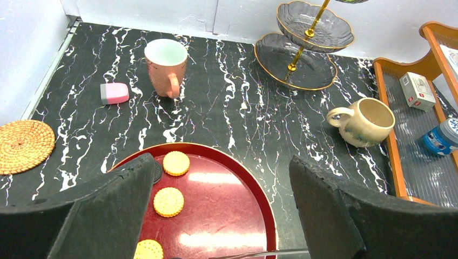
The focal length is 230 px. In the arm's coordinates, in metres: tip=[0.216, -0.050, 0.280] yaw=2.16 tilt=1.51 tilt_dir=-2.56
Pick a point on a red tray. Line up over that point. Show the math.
Red tray: at (223, 225)
Where the gripper would land: (189, 242)
Gap right in the picture ≈ 0.054 m
Gap up in the picture ≈ 0.028 m
Picture right, in the arm's axes = (cos(yaw), sin(yaw)) = (cos(2.16), sin(2.16)) = (-0.556, 0.831)
Picture up, in the arm's axes = (-sin(yaw), cos(yaw)) = (-0.831, -0.556)
Move = gap right × picture right + gap up × picture up = 0.054 × (-0.556, 0.831) + 0.028 × (-0.831, -0.556) = (-0.053, 0.029) m
Target = tip + move = (0.216, -0.050) + (-0.053, 0.029) = (0.163, -0.021) m
Length of the move = √((-0.053)² + 0.029²) = 0.060 m
Lined up before moving (within 0.02 m)? 0.060 ≥ 0.02, so no
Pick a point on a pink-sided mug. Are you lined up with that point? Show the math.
Pink-sided mug: at (166, 53)
Where the gripper would land: (189, 242)
Gap right in the picture ≈ -0.083 m
Gap up in the picture ≈ 0.319 m
Picture right, in the arm's axes = (cos(yaw), sin(yaw)) = (cos(2.16), sin(2.16)) = (-0.556, 0.831)
Picture up, in the arm's axes = (-sin(yaw), cos(yaw)) = (-0.831, -0.556)
Move = gap right × picture right + gap up × picture up = -0.083 × (-0.556, 0.831) + 0.319 × (-0.831, -0.556) = (-0.219, -0.246) m
Target = tip + move = (0.216, -0.050) + (-0.219, -0.246) = (-0.003, -0.296) m
Length of the move = √((-0.219)² + (-0.246)²) = 0.329 m
Lined up (within 0.02 m)? 0.329 ≥ 0.02, so no
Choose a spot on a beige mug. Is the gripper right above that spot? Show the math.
Beige mug: at (364, 124)
Where the gripper would land: (189, 242)
Gap right in the picture ≈ 0.333 m
Gap up in the picture ≈ 0.220 m
Picture right, in the arm's axes = (cos(yaw), sin(yaw)) = (cos(2.16), sin(2.16)) = (-0.556, 0.831)
Picture up, in the arm's axes = (-sin(yaw), cos(yaw)) = (-0.831, -0.556)
Move = gap right × picture right + gap up × picture up = 0.333 × (-0.556, 0.831) + 0.220 × (-0.831, -0.556) = (-0.368, 0.154) m
Target = tip + move = (0.216, -0.050) + (-0.368, 0.154) = (-0.152, 0.104) m
Length of the move = √((-0.368)² + 0.154²) = 0.399 m
Lined up (within 0.02 m)? 0.399 ≥ 0.02, so no
